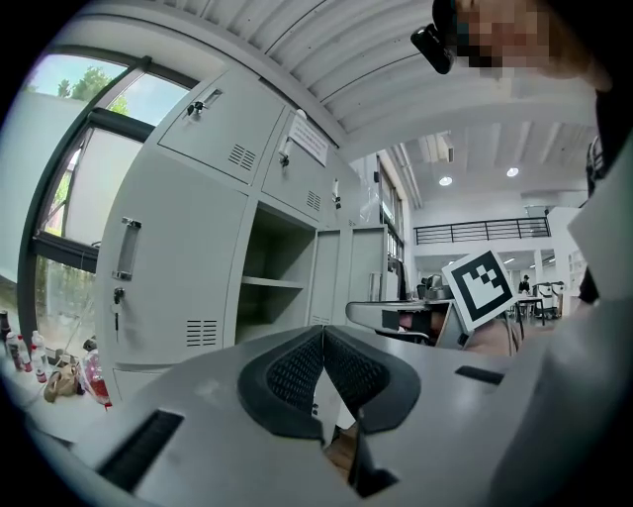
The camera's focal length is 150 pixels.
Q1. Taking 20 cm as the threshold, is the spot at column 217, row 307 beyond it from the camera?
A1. Yes.

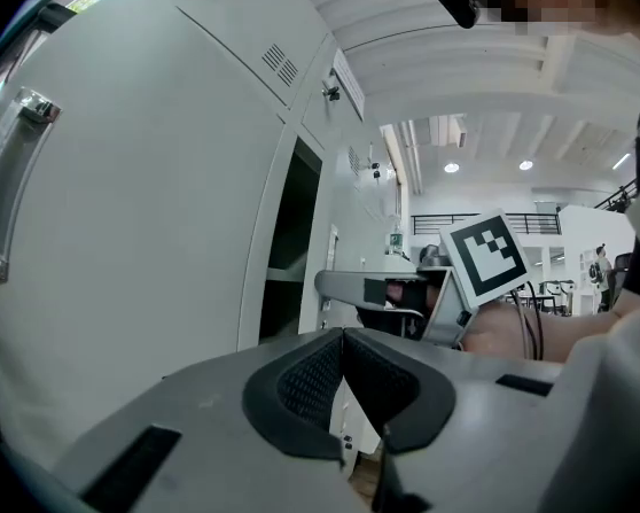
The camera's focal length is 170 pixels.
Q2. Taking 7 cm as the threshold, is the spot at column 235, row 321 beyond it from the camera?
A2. Yes.

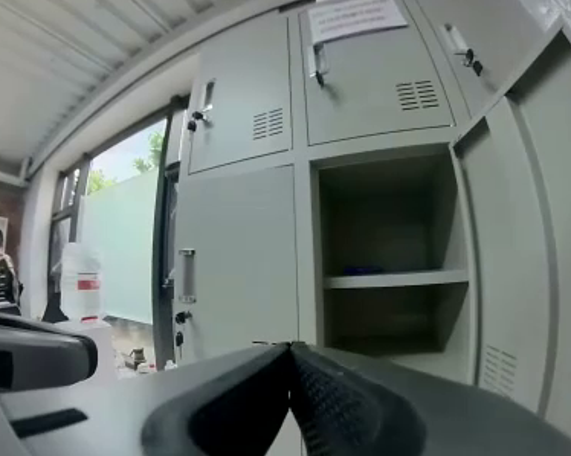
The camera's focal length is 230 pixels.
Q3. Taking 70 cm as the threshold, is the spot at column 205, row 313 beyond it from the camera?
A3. No.

